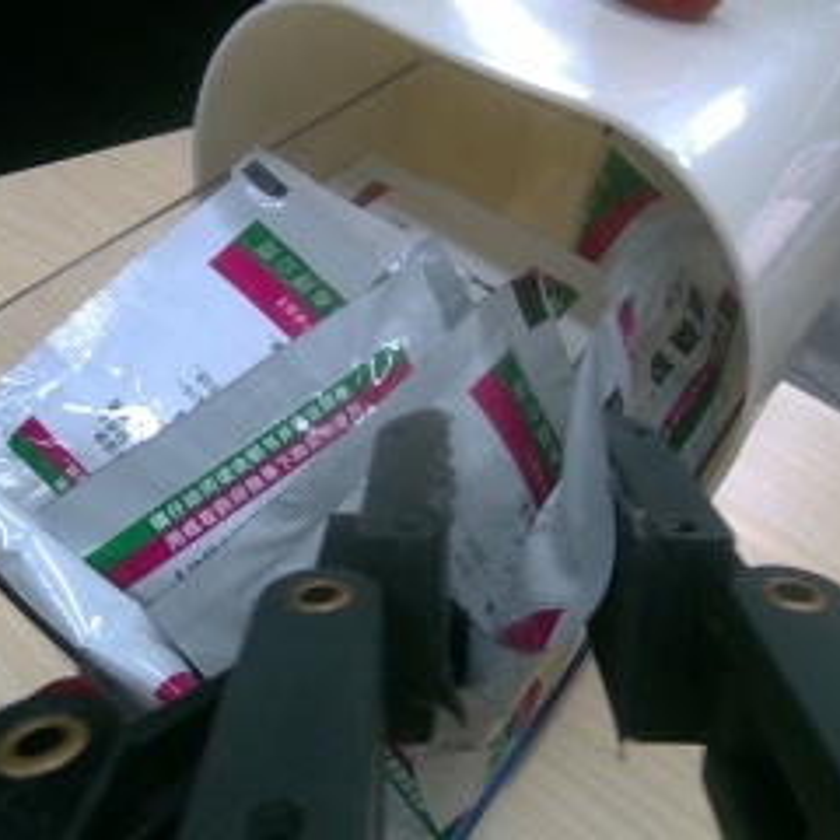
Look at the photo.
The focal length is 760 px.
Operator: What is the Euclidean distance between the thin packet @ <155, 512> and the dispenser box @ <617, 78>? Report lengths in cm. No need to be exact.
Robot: Approximately 10cm
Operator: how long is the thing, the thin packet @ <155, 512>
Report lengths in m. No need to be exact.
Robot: Approximately 0.07m
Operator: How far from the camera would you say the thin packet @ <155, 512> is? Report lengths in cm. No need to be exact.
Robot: Approximately 11cm
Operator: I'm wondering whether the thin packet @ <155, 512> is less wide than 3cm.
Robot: Yes
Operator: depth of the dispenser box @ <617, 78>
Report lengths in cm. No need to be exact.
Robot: Approximately 12cm
